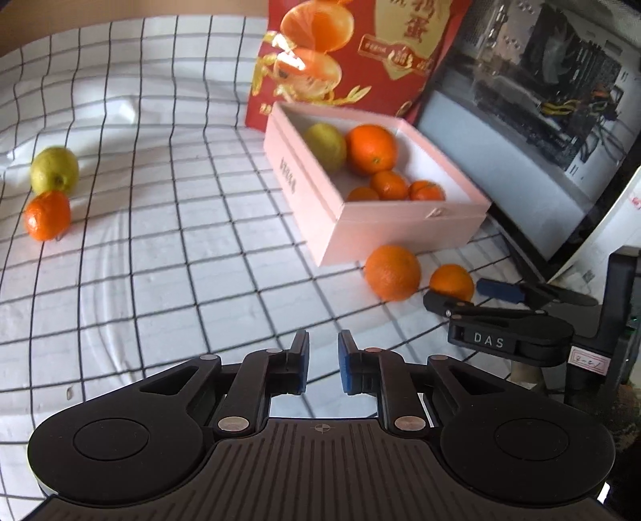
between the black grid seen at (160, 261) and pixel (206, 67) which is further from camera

pixel (206, 67)

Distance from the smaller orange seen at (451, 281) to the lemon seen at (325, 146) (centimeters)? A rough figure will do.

19

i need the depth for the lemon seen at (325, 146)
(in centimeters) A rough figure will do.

30

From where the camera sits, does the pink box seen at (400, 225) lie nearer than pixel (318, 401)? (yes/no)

No

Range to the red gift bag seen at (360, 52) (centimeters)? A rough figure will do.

30

